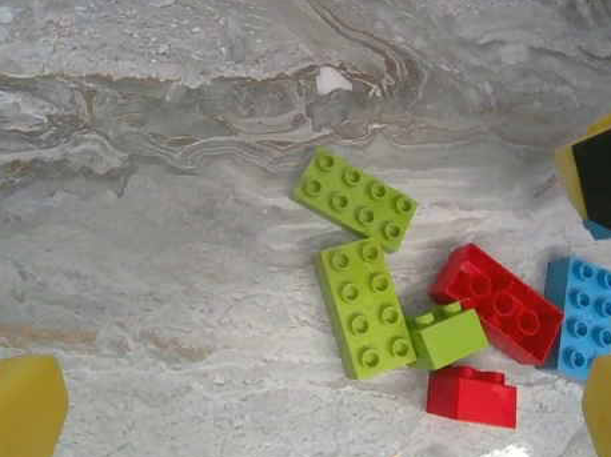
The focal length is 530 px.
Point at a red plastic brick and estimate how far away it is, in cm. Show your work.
Position in the image: (520, 321)
Endpoints: (445, 266), (551, 345)
Apparent size = sqrt((551 - 445)^2 + (345 - 266)^2) = 132 px
Physical size ≈ 6.7 cm
Distance from the camera = focal length * physical size / apparent size = 530 * 6.7 / 132 = 26.9 cm
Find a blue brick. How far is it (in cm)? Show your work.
Position in the image: (580, 287)
Endpoints: (573, 377), (584, 261)
Apparent size = sqrt((584 - 573)^2 + (377 - 261)^2) = 117 px
Physical size ≈ 6.3 cm
Distance from the camera = focal length * physical size / apparent size = 530 * 6.3 / 117 = 28.5 cm
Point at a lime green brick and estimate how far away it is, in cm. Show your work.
Position in the image: (358, 291)
Endpoints: (345, 245), (382, 372)
Apparent size = sqrt((382 - 345)^2 + (372 - 245)^2) = 132 px
Physical size ≈ 6.3 cm
Distance from the camera = focal length * physical size / apparent size = 530 * 6.3 / 132 = 25.3 cm
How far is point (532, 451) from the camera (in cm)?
27.4
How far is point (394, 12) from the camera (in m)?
0.335
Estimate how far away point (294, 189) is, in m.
0.275
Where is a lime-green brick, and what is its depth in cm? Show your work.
Position in the image: (447, 333)
Endpoints: (414, 347), (480, 320)
Apparent size = sqrt((480 - 414)^2 + (347 - 320)^2) = 71 px
Physical size ≈ 3.4 cm
Distance from the camera = focal length * physical size / apparent size = 530 * 3.4 / 71 = 25.4 cm
